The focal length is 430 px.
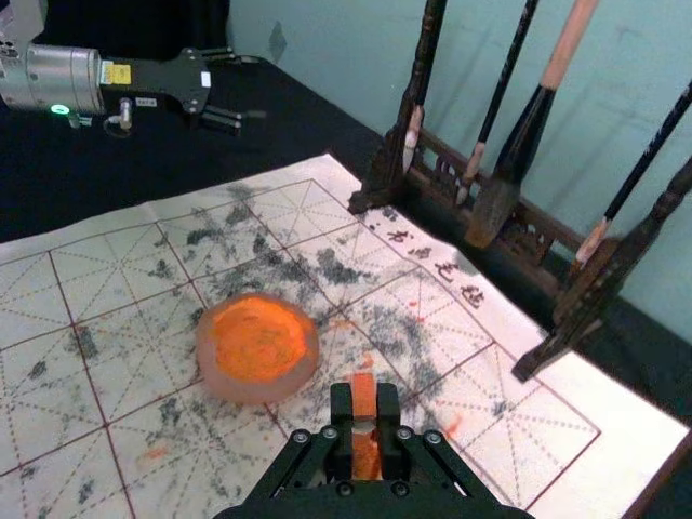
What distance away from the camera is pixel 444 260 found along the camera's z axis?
432mm

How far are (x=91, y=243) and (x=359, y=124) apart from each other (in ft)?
1.381

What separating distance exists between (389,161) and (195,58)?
0.223 m

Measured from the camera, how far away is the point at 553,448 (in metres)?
0.303

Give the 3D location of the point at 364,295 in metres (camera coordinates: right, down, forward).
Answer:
(0.020, 0.033, 0.393)

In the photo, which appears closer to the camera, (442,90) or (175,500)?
(175,500)

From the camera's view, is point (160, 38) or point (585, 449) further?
point (160, 38)

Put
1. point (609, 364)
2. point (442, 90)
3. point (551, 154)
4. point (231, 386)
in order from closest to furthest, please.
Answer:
point (231, 386)
point (609, 364)
point (551, 154)
point (442, 90)

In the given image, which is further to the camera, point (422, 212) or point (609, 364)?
point (422, 212)

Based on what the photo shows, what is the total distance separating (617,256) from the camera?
0.291m

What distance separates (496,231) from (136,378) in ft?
1.014

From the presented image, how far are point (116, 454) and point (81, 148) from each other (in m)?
0.416

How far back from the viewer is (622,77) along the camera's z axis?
1.228 feet

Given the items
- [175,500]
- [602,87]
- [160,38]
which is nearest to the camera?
[175,500]

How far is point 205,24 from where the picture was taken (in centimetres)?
89.9

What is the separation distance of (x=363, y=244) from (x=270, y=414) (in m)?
0.210

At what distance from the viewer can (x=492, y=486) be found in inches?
11.02

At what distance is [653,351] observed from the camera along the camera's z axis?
37.7 cm

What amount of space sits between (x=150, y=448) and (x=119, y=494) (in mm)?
30

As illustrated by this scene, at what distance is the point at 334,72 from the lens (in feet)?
2.287

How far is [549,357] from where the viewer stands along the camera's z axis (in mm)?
340

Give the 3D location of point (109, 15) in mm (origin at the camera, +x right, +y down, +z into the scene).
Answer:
(-451, -472, 815)

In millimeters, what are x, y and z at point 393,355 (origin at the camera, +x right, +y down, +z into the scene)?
(40, 77, 345)
